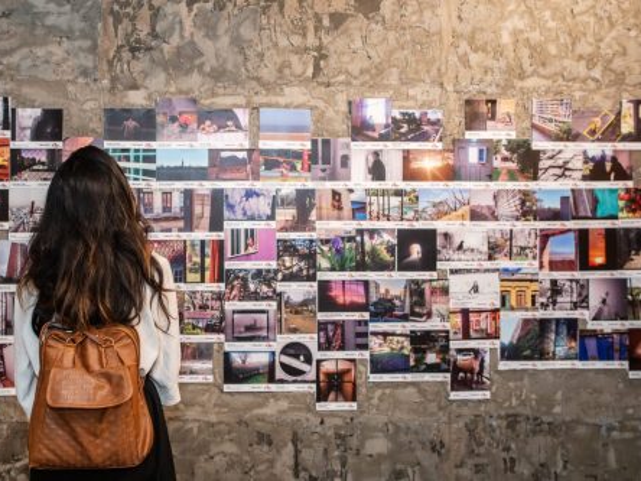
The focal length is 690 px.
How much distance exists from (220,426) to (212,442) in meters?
0.07

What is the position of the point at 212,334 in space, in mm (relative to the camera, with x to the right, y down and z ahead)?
(-468, 408, 2981)

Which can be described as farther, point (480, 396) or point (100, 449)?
point (480, 396)

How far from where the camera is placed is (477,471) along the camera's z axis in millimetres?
3123

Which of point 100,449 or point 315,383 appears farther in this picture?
point 315,383

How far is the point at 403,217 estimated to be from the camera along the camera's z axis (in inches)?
122

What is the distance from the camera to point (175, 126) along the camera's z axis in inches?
117

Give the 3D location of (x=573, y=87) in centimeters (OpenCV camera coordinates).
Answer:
(112, -68, 322)

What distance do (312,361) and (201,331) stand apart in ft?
1.65

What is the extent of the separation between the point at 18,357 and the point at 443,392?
6.14 feet

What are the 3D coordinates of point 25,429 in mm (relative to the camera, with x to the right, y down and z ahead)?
(-1270, 815, 2884)

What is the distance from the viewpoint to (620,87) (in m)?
3.25

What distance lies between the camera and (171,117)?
297 centimetres

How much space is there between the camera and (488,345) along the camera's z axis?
3.15m

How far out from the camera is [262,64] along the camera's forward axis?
303 cm

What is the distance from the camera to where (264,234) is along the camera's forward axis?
3.02 meters

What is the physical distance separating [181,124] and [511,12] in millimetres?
1555

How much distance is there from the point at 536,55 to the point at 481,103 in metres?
0.33

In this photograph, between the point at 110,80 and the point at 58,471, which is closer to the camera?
the point at 58,471

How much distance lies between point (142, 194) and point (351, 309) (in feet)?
3.43

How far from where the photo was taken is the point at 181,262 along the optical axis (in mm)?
2967
